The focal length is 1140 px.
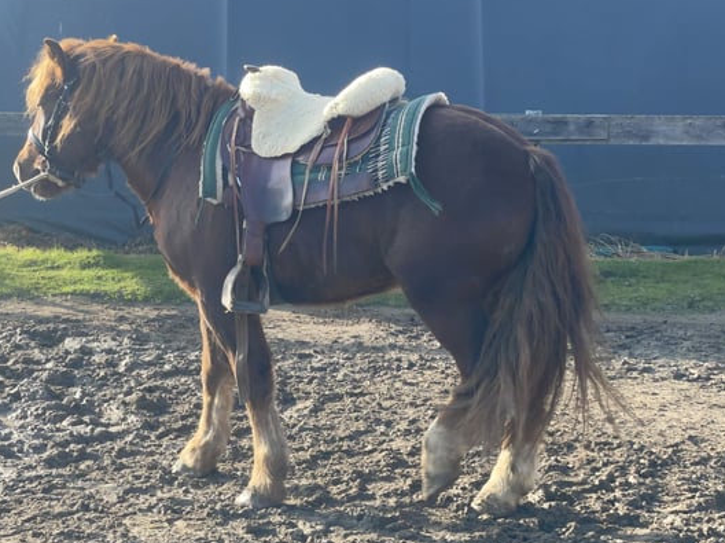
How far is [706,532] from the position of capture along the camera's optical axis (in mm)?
4384

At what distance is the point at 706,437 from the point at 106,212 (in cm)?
624

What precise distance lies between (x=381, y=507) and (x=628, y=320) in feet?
12.3

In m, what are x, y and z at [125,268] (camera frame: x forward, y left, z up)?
(9.12, 1.91, 0.02)

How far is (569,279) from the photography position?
14.6 ft

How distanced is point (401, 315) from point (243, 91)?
11.5ft

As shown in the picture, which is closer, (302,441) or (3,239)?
(302,441)

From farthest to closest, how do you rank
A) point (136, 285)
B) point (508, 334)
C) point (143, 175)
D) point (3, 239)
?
1. point (3, 239)
2. point (136, 285)
3. point (143, 175)
4. point (508, 334)

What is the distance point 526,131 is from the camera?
861 centimetres

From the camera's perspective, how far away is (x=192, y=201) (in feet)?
16.0

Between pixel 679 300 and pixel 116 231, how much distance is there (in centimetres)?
490

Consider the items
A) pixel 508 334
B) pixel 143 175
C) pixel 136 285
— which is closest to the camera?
pixel 508 334

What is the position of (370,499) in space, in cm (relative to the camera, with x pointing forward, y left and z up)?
(476, -3, -95)

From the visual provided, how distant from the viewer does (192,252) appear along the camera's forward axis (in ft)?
15.9

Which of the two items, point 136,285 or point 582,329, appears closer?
point 582,329

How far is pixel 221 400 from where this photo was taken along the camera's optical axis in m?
5.15

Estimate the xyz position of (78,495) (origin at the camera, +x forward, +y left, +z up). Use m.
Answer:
(4.70, 1.19, -0.94)

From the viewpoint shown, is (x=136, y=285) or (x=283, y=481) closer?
(x=283, y=481)

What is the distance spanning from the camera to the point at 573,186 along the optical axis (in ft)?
34.2

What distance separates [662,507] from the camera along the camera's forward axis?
4.66 metres

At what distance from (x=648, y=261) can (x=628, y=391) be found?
338 cm

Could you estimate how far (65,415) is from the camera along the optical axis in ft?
18.7

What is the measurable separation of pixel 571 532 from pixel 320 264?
1.45 meters
